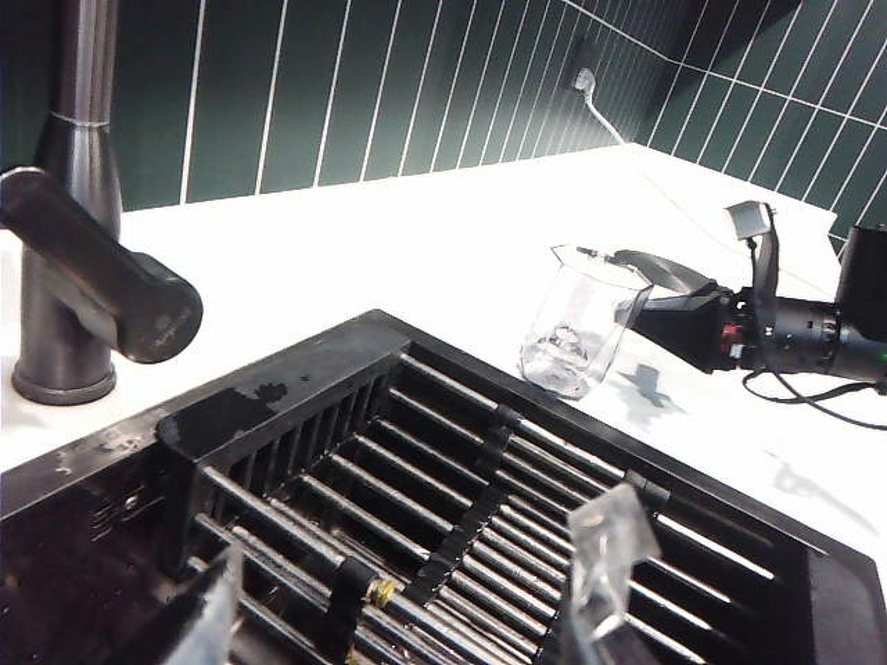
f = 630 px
Is the faucet seen at (97, 297) at a distance of less than 10 cm from the tips of the gripper fingers? (Y/N)
Answer: N.
